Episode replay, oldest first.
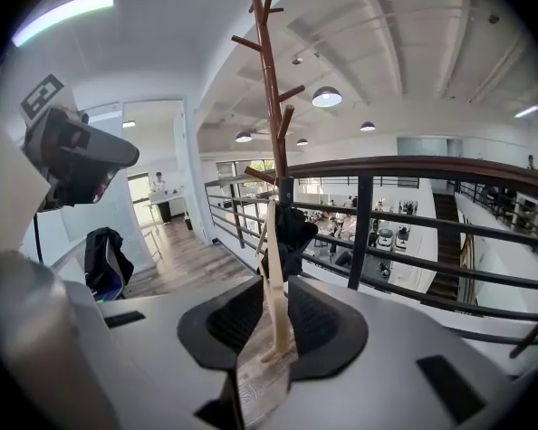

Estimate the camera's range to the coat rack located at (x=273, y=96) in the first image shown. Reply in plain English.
Approximately 0.9 feet.
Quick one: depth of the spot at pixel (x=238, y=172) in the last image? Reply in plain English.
It's roughly 20.1 feet from the lens.
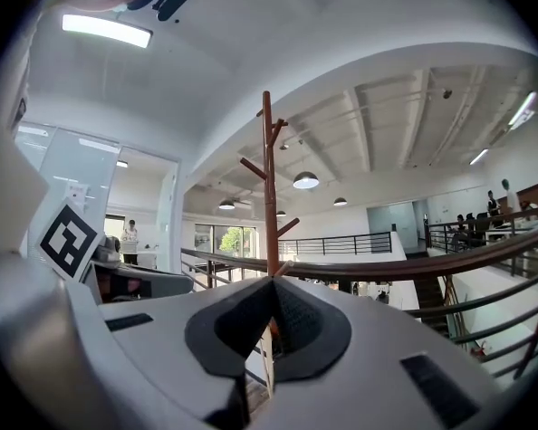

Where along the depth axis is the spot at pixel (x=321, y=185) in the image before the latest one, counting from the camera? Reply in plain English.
Roughly 21.8 feet from the viewpoint.
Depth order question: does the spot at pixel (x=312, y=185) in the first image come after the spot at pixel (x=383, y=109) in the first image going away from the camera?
yep
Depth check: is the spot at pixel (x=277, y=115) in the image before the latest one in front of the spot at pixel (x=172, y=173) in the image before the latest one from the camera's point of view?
yep
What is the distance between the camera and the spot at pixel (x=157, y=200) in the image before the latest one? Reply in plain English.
10.7 feet.
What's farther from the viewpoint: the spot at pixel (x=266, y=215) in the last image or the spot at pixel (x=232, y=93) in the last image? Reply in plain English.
The spot at pixel (x=232, y=93) in the last image is more distant.
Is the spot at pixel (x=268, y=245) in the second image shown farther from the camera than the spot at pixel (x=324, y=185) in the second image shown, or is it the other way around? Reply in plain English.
The spot at pixel (x=324, y=185) in the second image shown, it's more distant.
